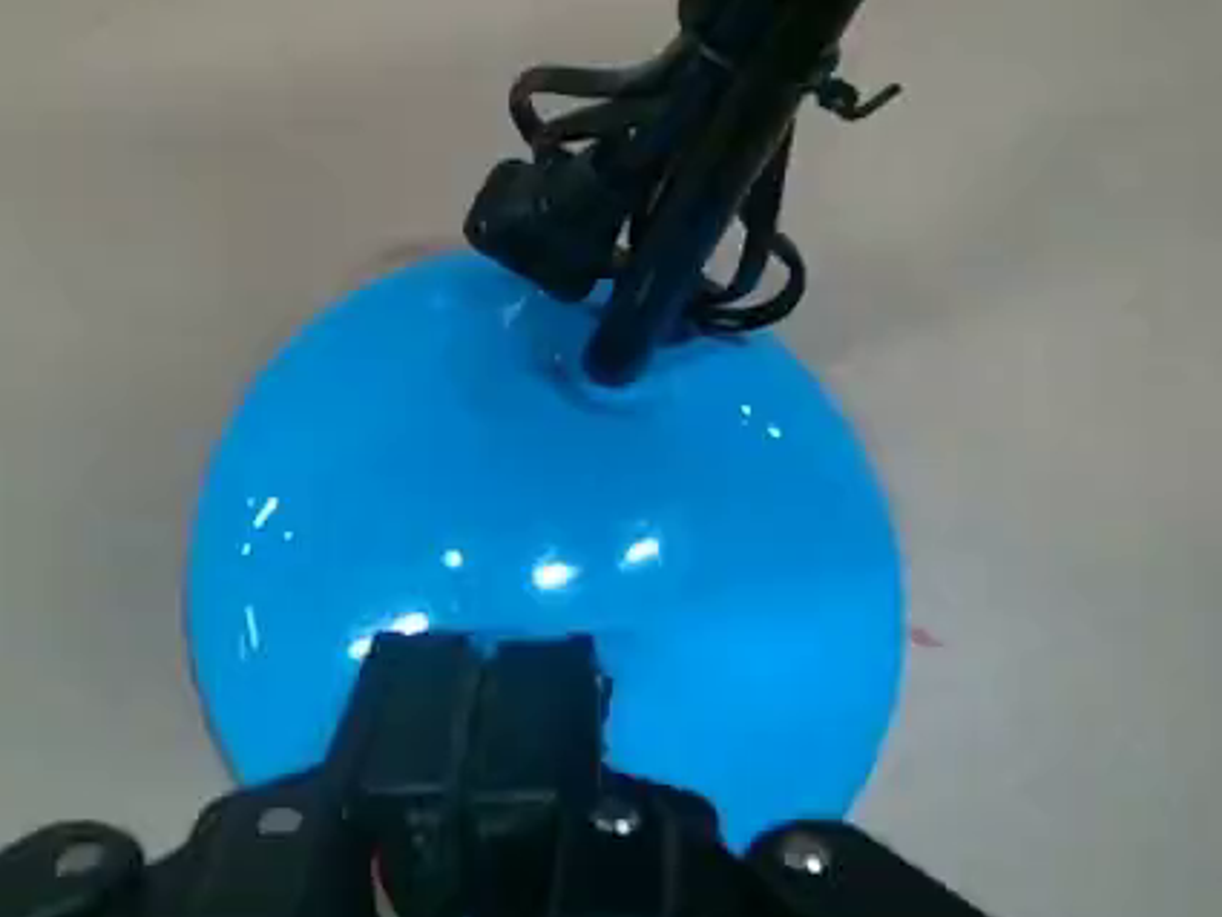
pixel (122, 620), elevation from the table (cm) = 0.0
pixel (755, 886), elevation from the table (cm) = 11.4
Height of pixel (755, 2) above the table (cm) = 12.1
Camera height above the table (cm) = 21.6
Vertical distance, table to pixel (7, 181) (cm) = 0.0
